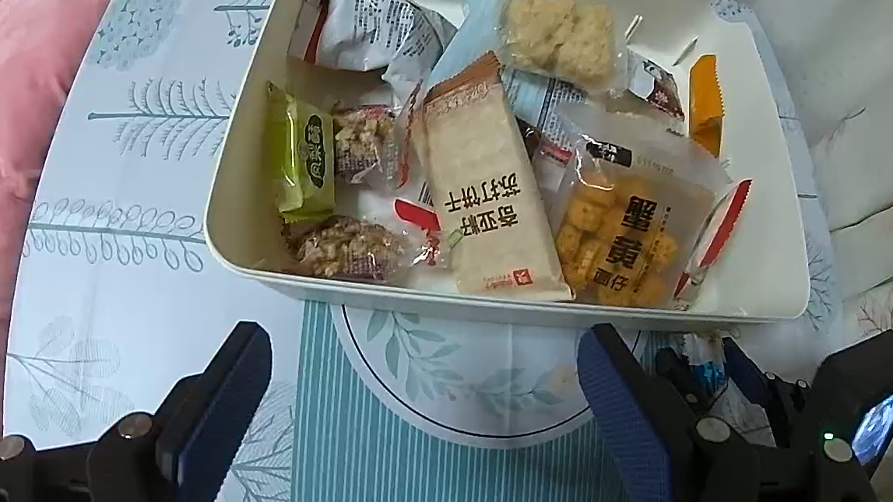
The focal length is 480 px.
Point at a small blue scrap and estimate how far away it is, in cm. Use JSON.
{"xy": [707, 356], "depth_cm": 25.6}
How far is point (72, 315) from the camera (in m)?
0.238
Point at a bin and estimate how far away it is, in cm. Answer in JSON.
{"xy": [267, 114], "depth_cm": 23.3}
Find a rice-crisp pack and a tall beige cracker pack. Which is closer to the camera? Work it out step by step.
Rice-crisp pack: pixel (559, 36), depth ≈ 28.0 cm
Tall beige cracker pack: pixel (489, 192), depth ≈ 24.6 cm
Depths: 24.6 < 28.0
Closer to the camera: tall beige cracker pack
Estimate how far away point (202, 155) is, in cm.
28.6
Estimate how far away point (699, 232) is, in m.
0.225
